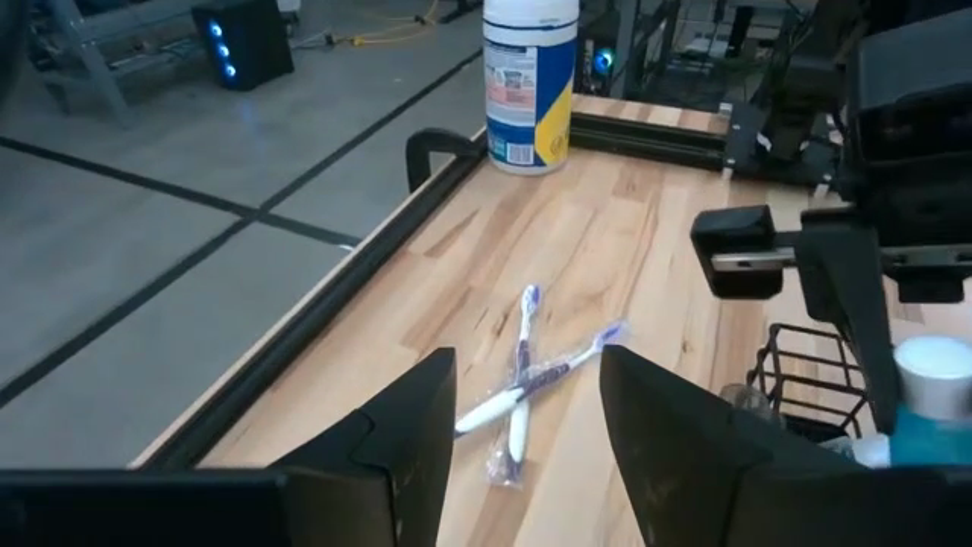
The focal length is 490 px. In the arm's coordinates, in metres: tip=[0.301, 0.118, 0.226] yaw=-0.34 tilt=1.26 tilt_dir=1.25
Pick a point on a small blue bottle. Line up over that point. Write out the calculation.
Small blue bottle: pixel (933, 426)
Where the gripper would land: below the image
Offset right in the image ≈ 0.141 m
Offset up in the image ≈ 0.029 m
Image right, in the arm's axes = (cos(yaw), sin(yaw)) = (cos(-0.34), sin(-0.34)) = (0.943, -0.333)
Image up, in the arm's axes = (-sin(yaw), cos(yaw)) = (0.333, 0.943)
Move = offset right × image right + offset up × image up = 0.141 × (0.943, -0.333) + 0.029 × (0.333, 0.943) = (0.143, -0.020) m
Target = tip + move = (0.301, 0.118) + (0.143, -0.020) = (0.444, 0.098) m
Distance to move = √(0.143² + (-0.020)²) = 0.144 m
Lined up before moving (within 0.02 m)? 0.144 ≥ 0.02, so no
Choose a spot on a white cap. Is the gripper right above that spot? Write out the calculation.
White cap: pixel (933, 357)
Where the gripper would land: below the image
Offset right in the image ≈ 0.145 m
Offset up in the image ≈ 0.045 m
Image right, in the arm's axes = (cos(yaw), sin(yaw)) = (cos(-0.34), sin(-0.34)) = (0.943, -0.333)
Image up, in the arm's axes = (-sin(yaw), cos(yaw)) = (0.333, 0.943)
Move = offset right × image right + offset up × image up = 0.145 × (0.943, -0.333) + 0.045 × (0.333, 0.943) = (0.152, -0.006) m
Target = tip + move = (0.301, 0.118) + (0.152, -0.006) = (0.453, 0.112) m
Distance to move = √(0.152² + (-0.006)²) = 0.152 m
Lined up (within 0.02 m)? 0.152 ≥ 0.02, so no
